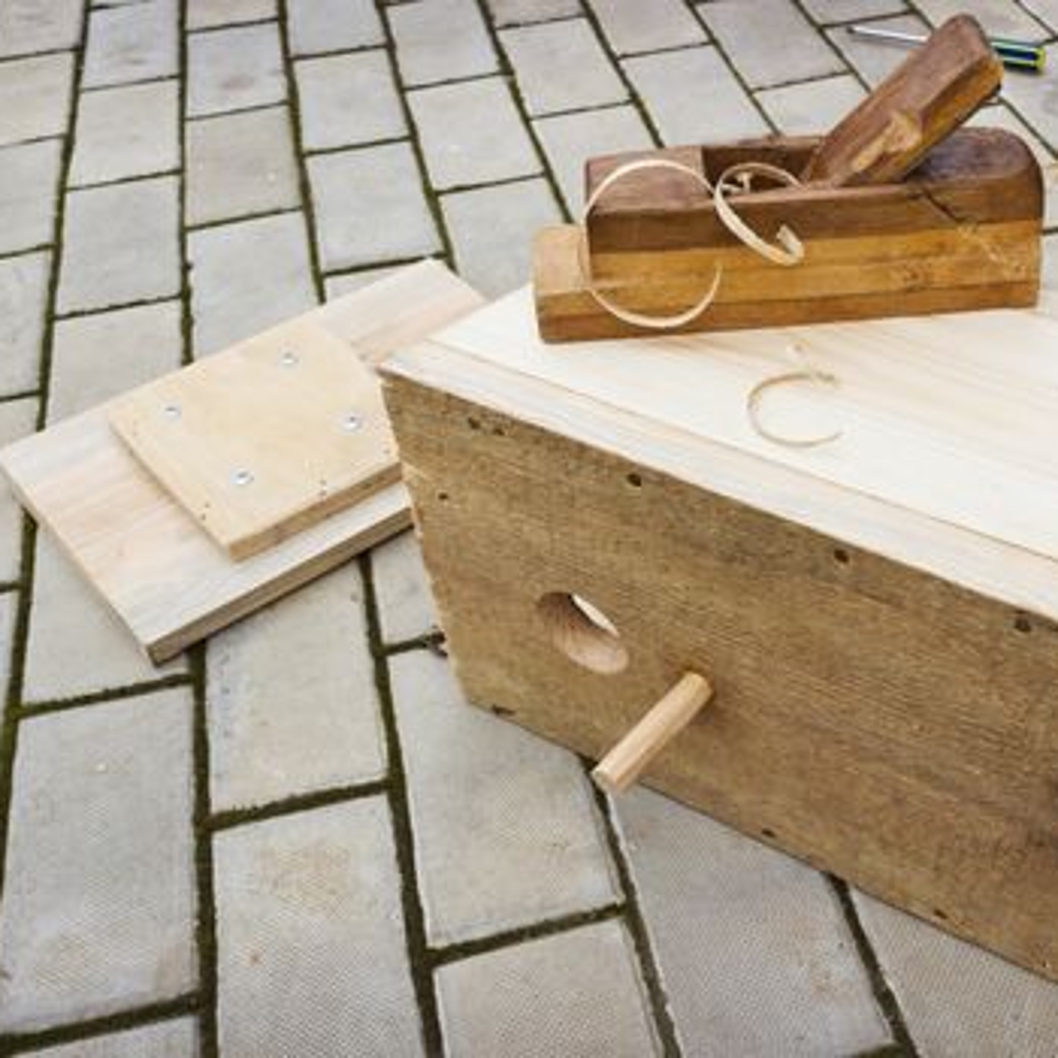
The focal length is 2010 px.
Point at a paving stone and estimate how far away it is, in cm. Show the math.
Location: (98, 863)
Opposite edges: (71, 1020), (128, 699)
Span in pixels = √((128 − 71)² + (1020 − 699)²) = 326 px
Real span ≈ 15.8 cm
Distance = focal length × real span ÷ span in pixels = 2010 × 15.8 ÷ 326 = 97.4 cm
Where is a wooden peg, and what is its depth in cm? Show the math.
Location: (654, 733)
Opposite edges: (603, 787), (705, 678)
Span in pixels = √((705 − 603)² + (787 − 678)²) = 149 px
Real span ≈ 6.5 cm
Distance = focal length × real span ÷ span in pixels = 2010 × 6.5 ÷ 149 = 87.7 cm
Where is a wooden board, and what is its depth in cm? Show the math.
Location: (173, 542)
Opposite edges: (83, 572), (476, 300)
Span in pixels = √((476 − 83)² + (572 − 300)²) = 478 px
Real span ≈ 26.6 cm
Distance = focal length × real span ÷ span in pixels = 2010 × 26.6 ÷ 478 = 111.9 cm
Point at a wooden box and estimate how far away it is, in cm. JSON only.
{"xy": [866, 581], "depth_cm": 79.8}
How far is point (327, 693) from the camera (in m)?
1.059
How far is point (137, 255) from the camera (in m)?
1.405
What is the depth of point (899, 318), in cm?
88.1
